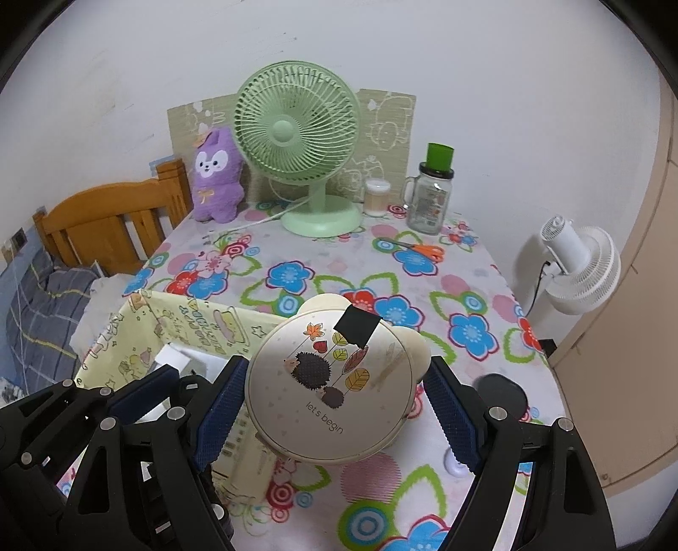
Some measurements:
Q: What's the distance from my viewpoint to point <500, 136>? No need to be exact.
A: approximately 472 millimeters
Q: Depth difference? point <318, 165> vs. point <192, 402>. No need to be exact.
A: approximately 298 millimeters
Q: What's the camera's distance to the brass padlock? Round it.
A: I don't see a brass padlock.
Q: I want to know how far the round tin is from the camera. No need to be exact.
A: approximately 99 millimeters
